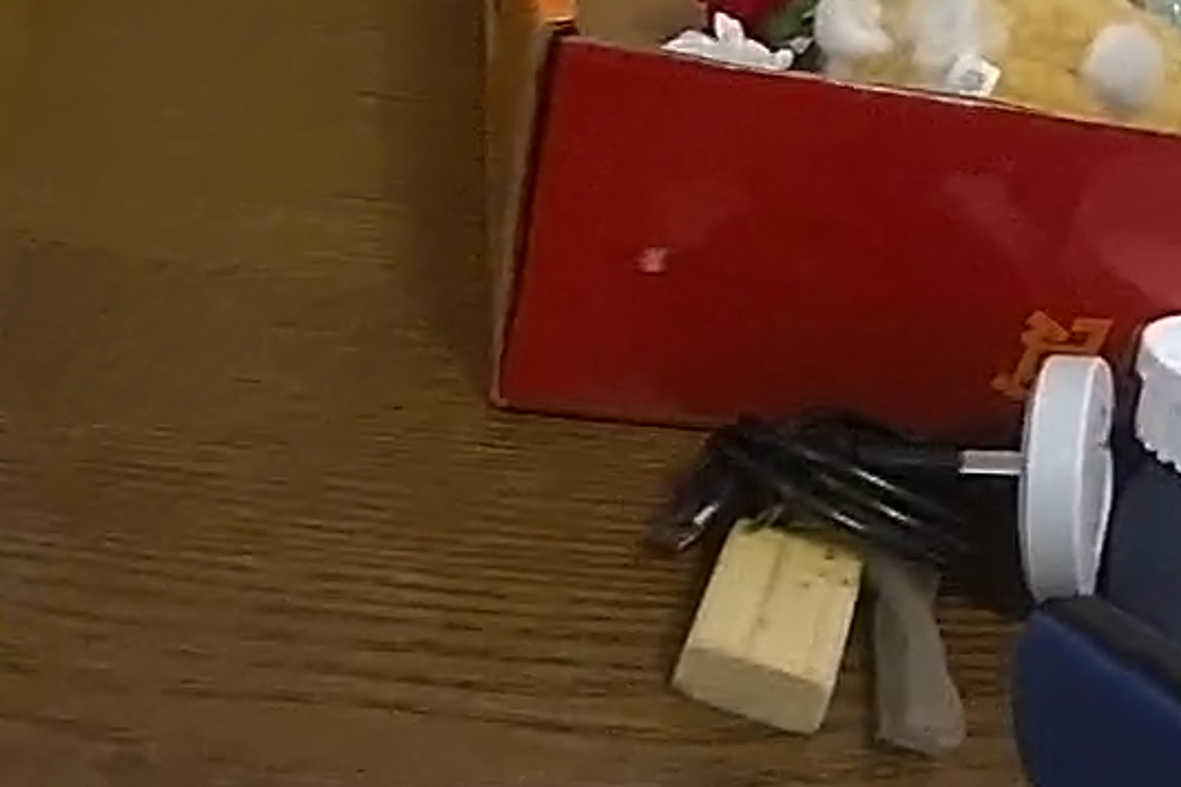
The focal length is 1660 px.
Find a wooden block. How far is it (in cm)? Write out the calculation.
Position in the image: (777, 606)
Opposite edges: (702, 603), (846, 648)
Size in pixels = √((846 − 702)² + (648 − 603)²) = 151 px
Physical size ≈ 2.2 cm
Distance = focal length × physical size / size in pixels = 1660 × 2.2 / 151 = 24.2 cm
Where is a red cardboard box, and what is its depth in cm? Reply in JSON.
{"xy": [702, 237], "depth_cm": 25.8}
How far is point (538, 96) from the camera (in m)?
0.248
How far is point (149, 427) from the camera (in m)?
0.263
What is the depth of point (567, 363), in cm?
27.3
